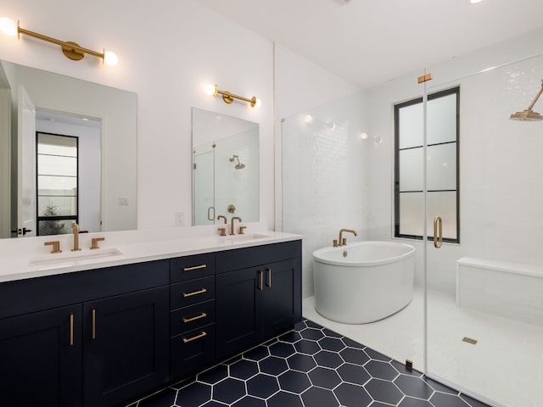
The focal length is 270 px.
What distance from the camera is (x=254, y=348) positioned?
2141mm

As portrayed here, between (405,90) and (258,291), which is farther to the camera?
(405,90)

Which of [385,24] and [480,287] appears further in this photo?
[385,24]

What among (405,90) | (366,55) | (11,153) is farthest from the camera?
(366,55)

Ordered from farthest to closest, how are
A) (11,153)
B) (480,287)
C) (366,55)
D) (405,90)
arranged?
(366,55)
(405,90)
(480,287)
(11,153)

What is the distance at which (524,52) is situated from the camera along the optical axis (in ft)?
8.99

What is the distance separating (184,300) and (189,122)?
1.45 meters

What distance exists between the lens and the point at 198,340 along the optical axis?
1730mm

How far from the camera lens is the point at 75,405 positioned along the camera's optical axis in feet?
4.28

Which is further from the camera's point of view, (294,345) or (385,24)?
(385,24)

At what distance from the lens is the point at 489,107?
1.90 metres

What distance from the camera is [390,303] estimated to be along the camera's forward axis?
2.59 m

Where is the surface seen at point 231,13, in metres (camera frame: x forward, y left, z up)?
(2.46, 0.37, 1.75)

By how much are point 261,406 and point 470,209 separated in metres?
1.95

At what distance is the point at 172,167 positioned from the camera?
2.20 metres

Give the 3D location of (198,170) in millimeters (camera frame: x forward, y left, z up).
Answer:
(2346, 643, 286)

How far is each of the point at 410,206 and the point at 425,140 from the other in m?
0.55

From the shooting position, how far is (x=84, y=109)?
1.80 metres

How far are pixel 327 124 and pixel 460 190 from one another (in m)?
1.59

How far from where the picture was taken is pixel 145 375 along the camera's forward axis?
1509 millimetres

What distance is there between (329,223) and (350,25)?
201cm

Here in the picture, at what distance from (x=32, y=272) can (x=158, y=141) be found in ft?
4.09

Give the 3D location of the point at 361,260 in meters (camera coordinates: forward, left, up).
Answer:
(2.82, -0.95, -0.60)
